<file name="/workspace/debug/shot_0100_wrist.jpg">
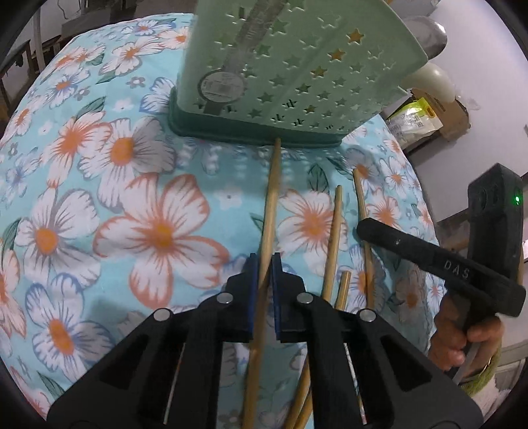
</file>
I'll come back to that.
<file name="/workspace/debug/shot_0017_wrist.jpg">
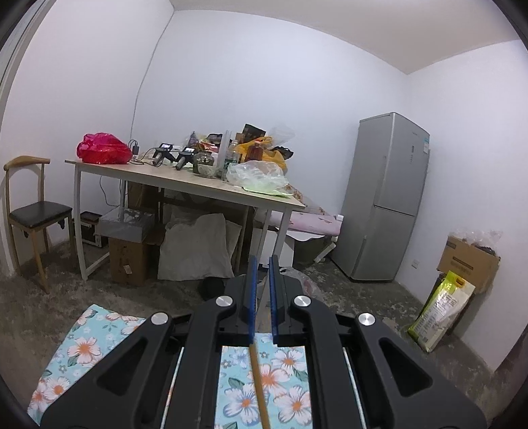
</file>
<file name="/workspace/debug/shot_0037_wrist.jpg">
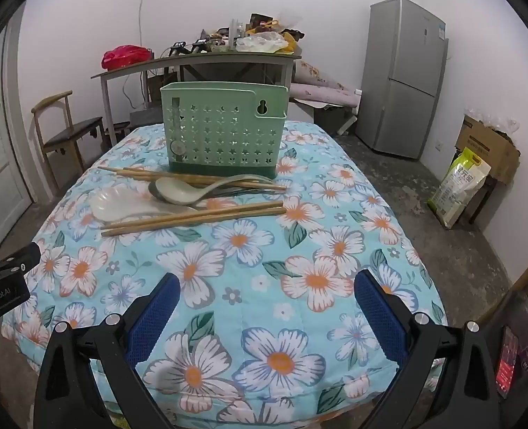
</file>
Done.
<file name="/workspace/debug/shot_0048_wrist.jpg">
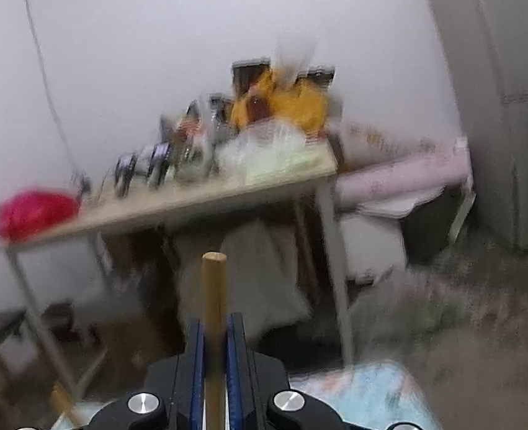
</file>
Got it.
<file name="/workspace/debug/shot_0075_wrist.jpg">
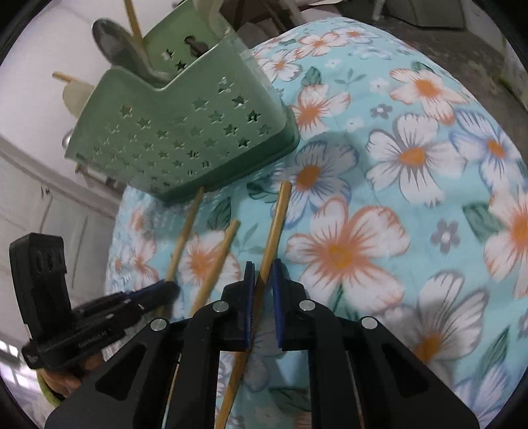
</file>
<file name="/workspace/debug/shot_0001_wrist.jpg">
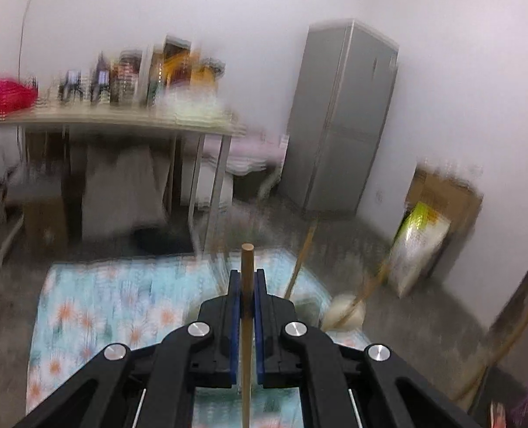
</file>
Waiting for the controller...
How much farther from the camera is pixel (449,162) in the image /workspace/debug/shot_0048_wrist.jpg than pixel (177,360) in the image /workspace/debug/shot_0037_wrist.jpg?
169.4 centimetres.
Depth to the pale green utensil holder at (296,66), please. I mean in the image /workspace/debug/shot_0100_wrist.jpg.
Approx. 9.1 centimetres.
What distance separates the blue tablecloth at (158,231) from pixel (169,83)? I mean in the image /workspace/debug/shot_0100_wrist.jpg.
Approx. 12.8 centimetres.
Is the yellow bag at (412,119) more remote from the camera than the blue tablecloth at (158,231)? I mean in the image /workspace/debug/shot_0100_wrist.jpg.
Yep.
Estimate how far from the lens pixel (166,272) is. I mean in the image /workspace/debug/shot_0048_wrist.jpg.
Approx. 166.0 centimetres.
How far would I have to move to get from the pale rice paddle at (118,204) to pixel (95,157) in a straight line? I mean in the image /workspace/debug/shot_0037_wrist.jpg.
Approx. 185.2 centimetres.
